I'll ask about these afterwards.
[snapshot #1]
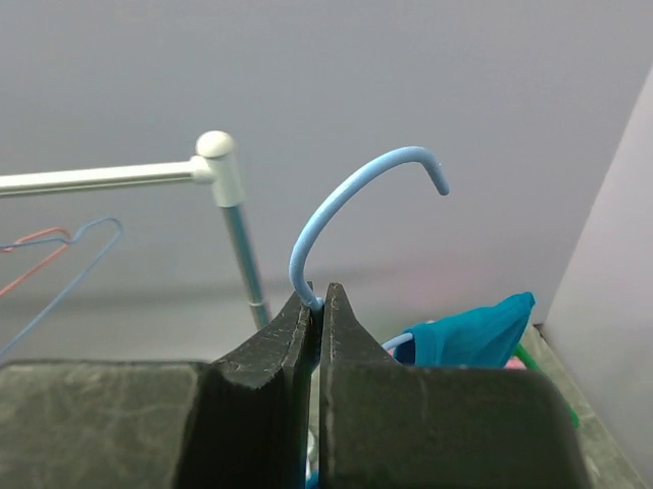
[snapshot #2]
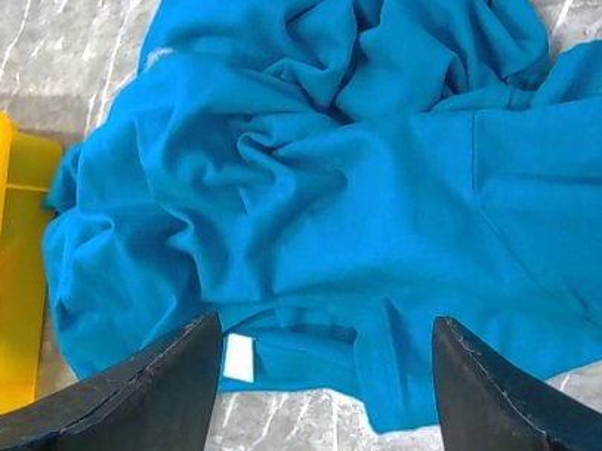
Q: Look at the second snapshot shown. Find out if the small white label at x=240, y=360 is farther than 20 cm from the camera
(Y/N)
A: Y.
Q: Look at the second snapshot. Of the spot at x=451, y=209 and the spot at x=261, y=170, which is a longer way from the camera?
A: The spot at x=261, y=170.
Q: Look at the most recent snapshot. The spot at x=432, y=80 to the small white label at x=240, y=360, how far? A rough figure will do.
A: 18 cm.
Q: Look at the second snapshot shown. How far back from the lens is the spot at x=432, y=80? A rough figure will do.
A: 25 cm.
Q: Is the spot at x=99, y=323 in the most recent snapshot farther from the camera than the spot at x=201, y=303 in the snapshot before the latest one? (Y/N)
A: N.
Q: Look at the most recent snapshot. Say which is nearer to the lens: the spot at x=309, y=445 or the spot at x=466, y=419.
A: The spot at x=466, y=419.
